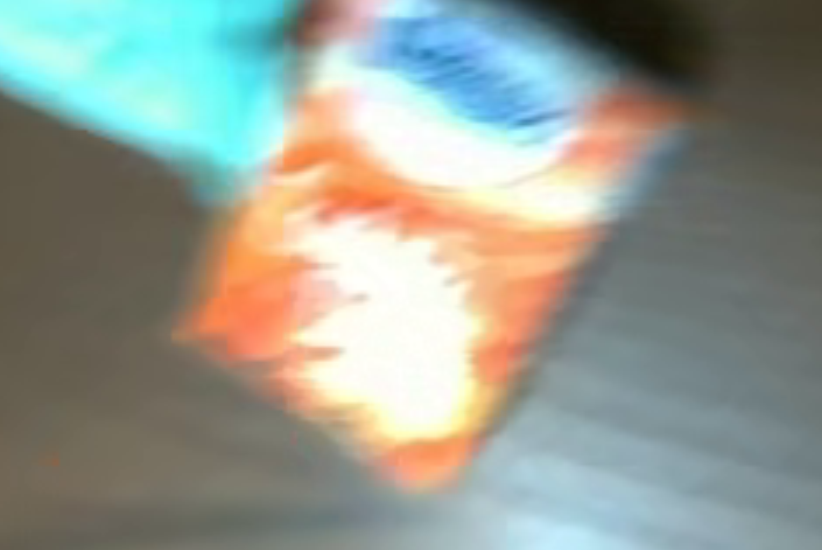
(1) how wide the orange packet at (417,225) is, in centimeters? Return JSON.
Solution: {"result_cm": 5.0}
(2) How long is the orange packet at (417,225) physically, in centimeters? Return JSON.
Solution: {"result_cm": 7.2}
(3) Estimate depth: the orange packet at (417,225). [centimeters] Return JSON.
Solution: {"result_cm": 17.5}
